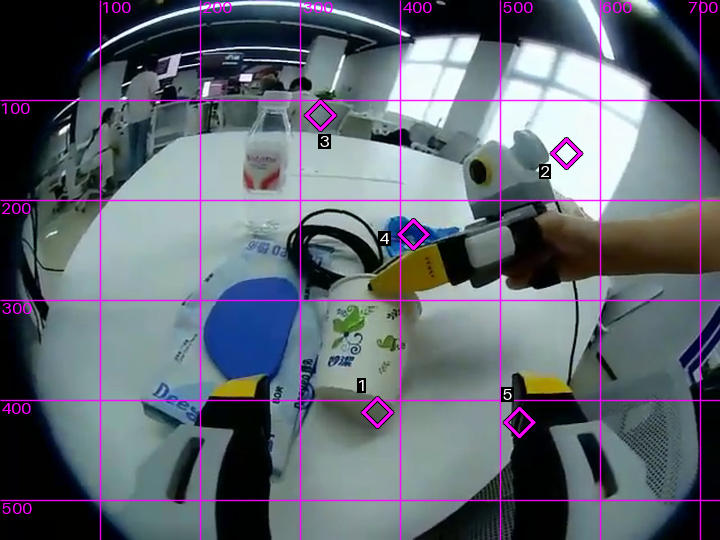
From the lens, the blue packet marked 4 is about 33.7cm away.
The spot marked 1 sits 16.0cm from the camera.
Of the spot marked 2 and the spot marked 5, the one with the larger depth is the spot marked 2.
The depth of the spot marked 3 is 167.1cm.
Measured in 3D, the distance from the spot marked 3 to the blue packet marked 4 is 199.7cm.
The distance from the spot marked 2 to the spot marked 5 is 271.6cm.
